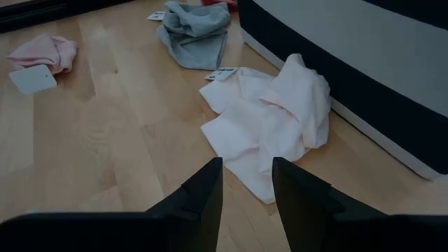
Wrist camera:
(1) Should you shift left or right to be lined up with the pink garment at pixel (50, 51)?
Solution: left
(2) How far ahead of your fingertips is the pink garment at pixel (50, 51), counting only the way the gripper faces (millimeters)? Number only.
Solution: 290
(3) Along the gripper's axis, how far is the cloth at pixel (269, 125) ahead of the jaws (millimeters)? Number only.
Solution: 126
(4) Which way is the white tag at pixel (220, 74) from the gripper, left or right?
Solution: left
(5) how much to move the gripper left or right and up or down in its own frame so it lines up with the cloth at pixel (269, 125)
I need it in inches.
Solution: right 1.4 / down 1.0
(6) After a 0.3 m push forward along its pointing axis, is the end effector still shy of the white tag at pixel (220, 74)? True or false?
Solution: False
